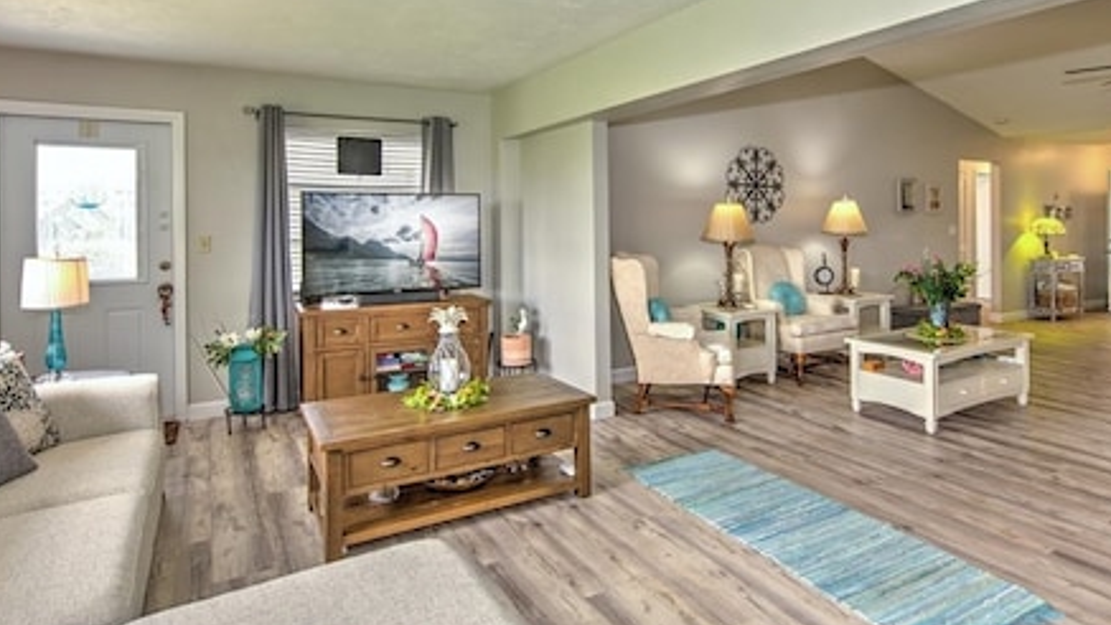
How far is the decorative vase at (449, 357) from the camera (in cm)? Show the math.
Opposite edges: (452, 329), (448, 394)
Real span: about 30.8 cm
Span in pixels = sqrt((452 - 448)^2 + (394 - 329)^2) = 65 px
Focal length: about 670 px
Depth = focal length * real span / span in pixels = 670 * 30.8 / 65 = 317.5 cm
